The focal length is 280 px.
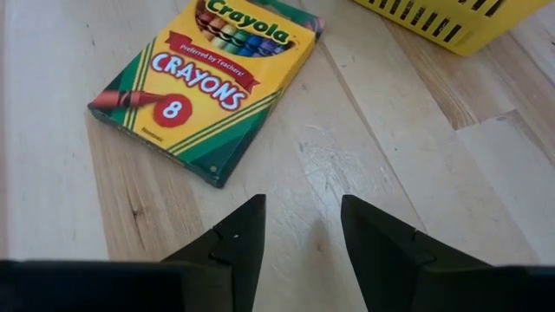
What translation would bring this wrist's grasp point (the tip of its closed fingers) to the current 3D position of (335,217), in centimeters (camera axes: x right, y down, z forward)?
(1.6, 0.9, 2.0)

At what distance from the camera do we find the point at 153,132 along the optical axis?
12.9cm

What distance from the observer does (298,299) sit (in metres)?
0.115

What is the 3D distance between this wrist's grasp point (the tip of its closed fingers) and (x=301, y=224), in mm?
21

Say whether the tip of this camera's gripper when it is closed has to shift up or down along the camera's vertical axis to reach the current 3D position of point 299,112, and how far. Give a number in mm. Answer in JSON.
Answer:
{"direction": "up", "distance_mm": 42}

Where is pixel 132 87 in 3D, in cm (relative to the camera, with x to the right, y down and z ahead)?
(-7.1, -3.4, 13.7)

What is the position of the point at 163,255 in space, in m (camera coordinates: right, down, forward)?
(-0.048, 0.041, 0.117)

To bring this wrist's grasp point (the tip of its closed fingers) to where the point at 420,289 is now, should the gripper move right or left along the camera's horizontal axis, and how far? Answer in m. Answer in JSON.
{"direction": "right", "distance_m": 0.019}

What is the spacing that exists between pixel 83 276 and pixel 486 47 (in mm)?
226

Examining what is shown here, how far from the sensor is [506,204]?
0.138m

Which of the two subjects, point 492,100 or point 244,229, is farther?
point 492,100

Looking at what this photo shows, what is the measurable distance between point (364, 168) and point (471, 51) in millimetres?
99

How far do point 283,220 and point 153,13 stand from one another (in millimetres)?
141

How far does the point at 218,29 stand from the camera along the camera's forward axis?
5.97 inches

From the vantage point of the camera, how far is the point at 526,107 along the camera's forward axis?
0.528 feet

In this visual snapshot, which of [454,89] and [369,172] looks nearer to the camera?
[369,172]

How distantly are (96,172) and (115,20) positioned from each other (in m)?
0.093

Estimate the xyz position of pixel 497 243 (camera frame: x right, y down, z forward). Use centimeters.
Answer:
(10.2, 4.0, 13.0)

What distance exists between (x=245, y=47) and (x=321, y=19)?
0.158 feet

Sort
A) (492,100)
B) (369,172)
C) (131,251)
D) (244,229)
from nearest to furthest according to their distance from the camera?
(244,229) → (131,251) → (369,172) → (492,100)

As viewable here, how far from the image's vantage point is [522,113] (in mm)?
159

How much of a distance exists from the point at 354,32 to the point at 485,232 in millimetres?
129

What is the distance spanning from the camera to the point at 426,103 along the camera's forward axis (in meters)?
0.156

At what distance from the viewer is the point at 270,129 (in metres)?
0.143

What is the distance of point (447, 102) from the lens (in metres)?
0.158

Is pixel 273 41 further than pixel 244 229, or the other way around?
pixel 273 41

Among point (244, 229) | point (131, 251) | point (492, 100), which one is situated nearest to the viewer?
point (244, 229)
